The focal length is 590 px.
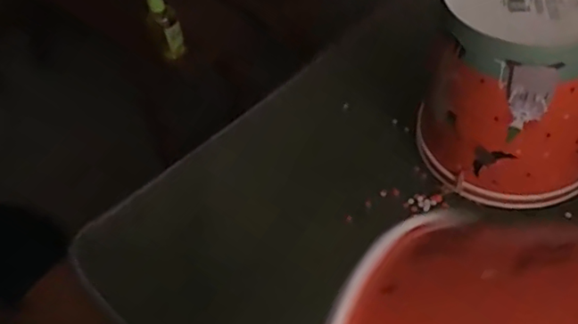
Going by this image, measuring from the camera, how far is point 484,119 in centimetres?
40.7

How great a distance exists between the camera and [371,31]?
24.47 inches

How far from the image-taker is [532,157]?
41.4cm

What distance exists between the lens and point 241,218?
531 millimetres

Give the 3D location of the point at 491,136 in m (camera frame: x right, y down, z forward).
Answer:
(0.148, -0.019, 0.414)

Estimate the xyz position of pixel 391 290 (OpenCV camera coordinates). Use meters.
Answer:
(0.029, 0.037, 0.163)

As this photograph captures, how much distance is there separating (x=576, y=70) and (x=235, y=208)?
11.91 inches

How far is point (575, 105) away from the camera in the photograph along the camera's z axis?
15.18 inches

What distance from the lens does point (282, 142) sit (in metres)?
0.550

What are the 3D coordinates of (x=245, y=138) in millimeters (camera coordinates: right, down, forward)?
(-36, -20, 540)

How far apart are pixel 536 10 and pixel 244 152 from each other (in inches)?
10.71

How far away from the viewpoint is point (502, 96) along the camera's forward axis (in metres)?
0.389

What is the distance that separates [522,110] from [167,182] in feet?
0.970

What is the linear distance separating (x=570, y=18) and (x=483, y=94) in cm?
7.7

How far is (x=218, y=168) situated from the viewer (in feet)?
1.733

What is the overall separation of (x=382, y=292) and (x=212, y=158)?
14.84 inches

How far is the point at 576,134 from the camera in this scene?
40.4cm

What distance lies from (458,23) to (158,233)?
29.0 cm
